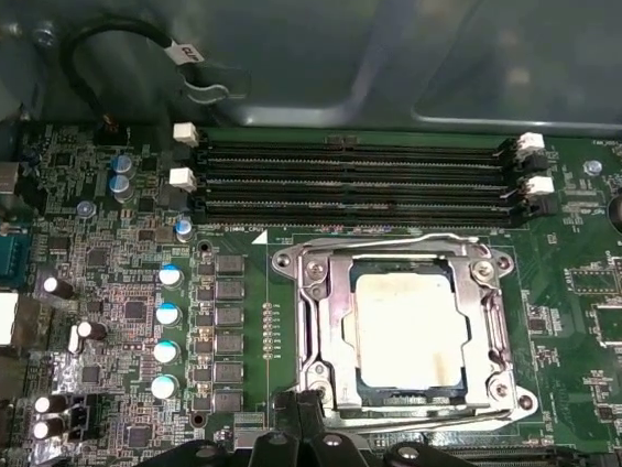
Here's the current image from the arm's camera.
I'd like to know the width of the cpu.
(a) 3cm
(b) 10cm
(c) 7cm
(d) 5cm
d
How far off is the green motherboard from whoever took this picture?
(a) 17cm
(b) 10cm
a
